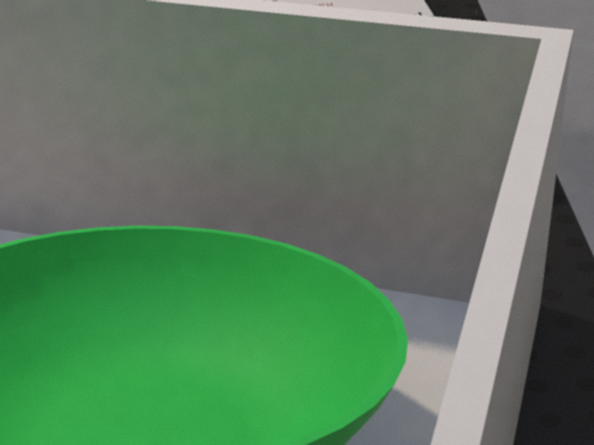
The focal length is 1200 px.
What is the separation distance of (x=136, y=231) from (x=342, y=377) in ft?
0.342

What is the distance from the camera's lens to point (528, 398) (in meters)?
0.440

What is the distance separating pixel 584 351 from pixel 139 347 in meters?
0.168

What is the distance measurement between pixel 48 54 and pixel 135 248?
0.089m

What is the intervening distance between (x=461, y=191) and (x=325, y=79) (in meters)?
0.067

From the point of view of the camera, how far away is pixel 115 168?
495 millimetres

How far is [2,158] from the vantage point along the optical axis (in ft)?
1.672

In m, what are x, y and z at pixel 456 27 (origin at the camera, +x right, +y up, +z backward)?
(0.056, 0.068, -0.423)

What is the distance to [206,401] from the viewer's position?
1.341 ft

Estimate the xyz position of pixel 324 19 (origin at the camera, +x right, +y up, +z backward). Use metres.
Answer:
(0.010, 0.073, -0.432)

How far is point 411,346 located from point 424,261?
0.120ft

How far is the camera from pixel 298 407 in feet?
1.306

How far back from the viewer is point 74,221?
1.697 feet

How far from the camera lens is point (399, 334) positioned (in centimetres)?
37.6

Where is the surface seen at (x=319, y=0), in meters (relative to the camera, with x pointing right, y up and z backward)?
(0.013, 0.127, -0.689)

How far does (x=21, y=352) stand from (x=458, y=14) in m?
0.398

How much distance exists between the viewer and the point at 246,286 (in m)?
0.441

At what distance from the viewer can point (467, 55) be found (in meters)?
0.424
